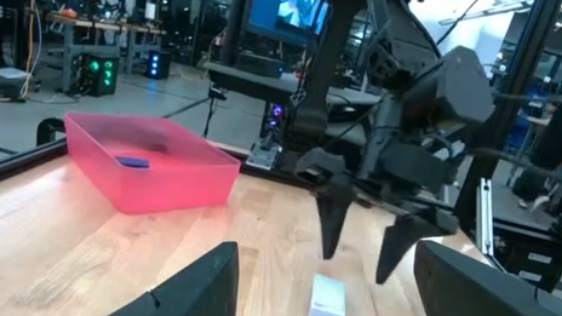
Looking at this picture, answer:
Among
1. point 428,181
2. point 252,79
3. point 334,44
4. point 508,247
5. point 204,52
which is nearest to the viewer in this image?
point 428,181

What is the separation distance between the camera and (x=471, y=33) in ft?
13.211

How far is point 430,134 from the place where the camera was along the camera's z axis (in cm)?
39.8

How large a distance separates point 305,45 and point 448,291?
1.216 metres

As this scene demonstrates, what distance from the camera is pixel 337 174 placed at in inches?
15.00

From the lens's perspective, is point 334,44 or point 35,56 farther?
point 35,56

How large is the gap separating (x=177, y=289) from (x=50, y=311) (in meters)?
0.315

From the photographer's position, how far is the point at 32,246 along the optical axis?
1.302 feet

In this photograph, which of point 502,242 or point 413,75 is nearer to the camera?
point 413,75

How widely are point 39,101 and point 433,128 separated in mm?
4371

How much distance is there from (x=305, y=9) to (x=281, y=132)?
582 millimetres

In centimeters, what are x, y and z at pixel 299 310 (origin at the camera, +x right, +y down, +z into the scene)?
(2.0, 15.7, 39.3)

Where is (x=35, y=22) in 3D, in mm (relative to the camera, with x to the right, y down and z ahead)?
(-2287, -1261, 3782)

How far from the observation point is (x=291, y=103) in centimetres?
74.6

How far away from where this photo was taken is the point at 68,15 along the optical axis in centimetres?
391.7

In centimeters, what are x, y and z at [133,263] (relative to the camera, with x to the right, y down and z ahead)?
(-15.4, 11.1, 40.7)

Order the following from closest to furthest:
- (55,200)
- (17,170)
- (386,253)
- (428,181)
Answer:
1. (428,181)
2. (386,253)
3. (55,200)
4. (17,170)

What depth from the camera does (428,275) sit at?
0.314 feet

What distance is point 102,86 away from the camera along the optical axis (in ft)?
14.398

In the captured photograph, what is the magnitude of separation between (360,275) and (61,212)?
376 mm

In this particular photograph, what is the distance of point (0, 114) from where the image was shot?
3317 millimetres

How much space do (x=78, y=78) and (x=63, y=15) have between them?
2.248 feet

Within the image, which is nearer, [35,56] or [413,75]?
[413,75]
